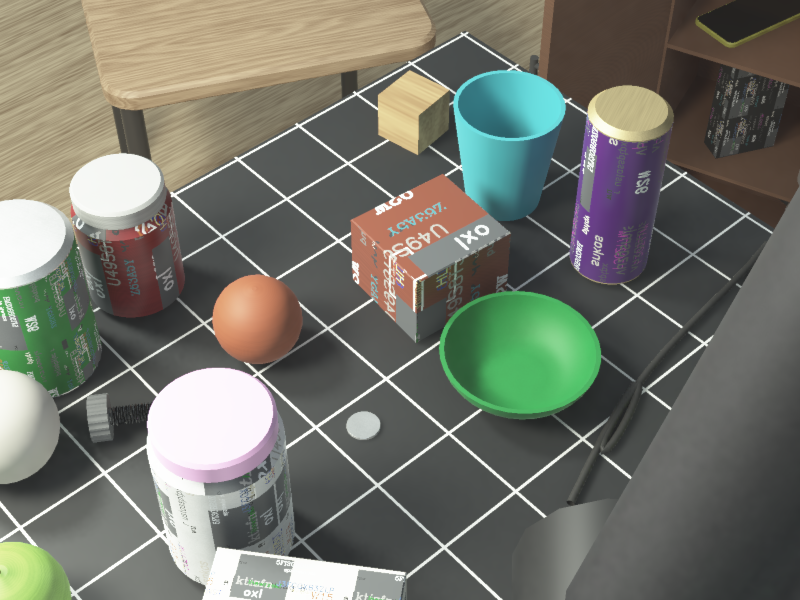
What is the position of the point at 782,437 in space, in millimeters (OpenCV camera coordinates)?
(124, 44, 436)

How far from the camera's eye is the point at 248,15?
1781mm

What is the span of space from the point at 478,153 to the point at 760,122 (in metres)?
1.151

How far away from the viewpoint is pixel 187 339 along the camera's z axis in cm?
88.1

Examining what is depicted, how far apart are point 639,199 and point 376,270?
0.573 feet

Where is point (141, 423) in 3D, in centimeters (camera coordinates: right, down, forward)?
(-16.0, 7.6, 83.4)

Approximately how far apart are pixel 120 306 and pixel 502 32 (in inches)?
69.40

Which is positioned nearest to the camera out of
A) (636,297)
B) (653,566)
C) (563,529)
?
(653,566)

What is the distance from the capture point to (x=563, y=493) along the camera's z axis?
798 millimetres

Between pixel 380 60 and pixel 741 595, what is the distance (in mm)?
1324

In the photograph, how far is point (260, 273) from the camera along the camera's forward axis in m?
0.922

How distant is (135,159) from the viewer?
85.6 cm

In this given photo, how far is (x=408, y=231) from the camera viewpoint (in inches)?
34.16

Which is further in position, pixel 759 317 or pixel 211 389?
pixel 211 389

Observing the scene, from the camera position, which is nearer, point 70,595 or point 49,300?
point 70,595

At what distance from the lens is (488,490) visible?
0.799m

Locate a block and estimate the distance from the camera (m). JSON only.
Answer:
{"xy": [413, 112], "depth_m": 0.980}

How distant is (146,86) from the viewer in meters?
1.679
